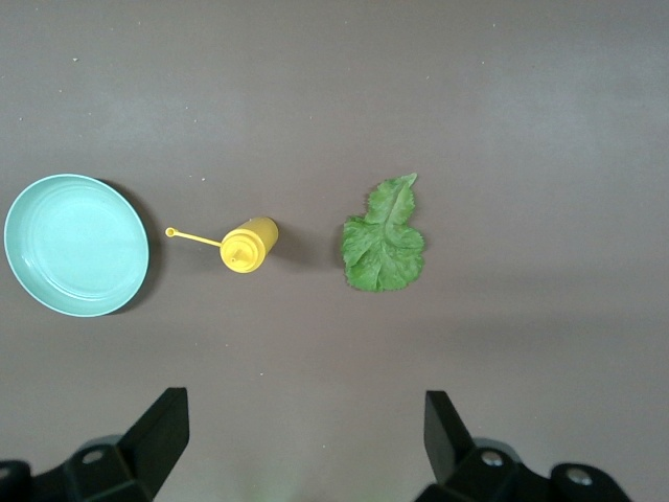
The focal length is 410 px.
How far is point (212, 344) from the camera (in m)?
0.597
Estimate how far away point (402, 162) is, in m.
0.544
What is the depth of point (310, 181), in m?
0.551
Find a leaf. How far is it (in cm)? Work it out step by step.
Position in the image: (382, 248)
Endpoints: (376, 187), (387, 290)
Span in the image = sqrt((387 - 376)^2 + (290 - 187)^2) = 104 px
True span: about 14.4 cm
Depth = focal length * true span / span in the image = 410 * 14.4 / 104 = 56.8 cm
